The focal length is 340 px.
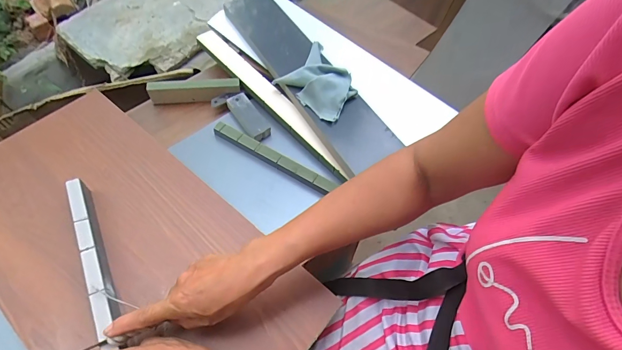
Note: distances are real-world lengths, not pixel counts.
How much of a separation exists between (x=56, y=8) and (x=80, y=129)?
1.630 meters

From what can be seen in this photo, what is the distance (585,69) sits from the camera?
18.4 cm

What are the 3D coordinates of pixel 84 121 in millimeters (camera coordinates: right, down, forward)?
(-359, -85, 534)

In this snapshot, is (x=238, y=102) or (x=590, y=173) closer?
(x=590, y=173)

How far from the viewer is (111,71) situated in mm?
1380

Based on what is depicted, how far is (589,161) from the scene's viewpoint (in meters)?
0.189

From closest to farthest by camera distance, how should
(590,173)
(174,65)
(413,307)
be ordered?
(590,173), (413,307), (174,65)

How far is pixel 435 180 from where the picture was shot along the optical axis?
0.328m

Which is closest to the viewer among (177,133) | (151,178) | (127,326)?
(127,326)

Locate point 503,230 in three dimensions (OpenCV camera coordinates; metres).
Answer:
(0.132, 0.038, 0.237)

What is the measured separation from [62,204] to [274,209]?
286mm

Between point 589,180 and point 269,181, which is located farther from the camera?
point 269,181

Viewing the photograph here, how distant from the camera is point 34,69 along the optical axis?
1.425 metres

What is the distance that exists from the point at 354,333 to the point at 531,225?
26.3cm

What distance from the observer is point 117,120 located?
0.536 metres

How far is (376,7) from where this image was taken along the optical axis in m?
0.772

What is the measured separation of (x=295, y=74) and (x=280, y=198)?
201 millimetres

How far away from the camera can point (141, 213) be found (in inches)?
17.95

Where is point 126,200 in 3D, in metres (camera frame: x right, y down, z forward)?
(-0.255, 0.035, 0.465)

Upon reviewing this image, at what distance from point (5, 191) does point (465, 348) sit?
1.966 feet

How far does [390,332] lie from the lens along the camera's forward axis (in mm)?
397

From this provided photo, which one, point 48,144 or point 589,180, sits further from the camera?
point 48,144

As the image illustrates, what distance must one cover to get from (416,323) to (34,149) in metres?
0.580
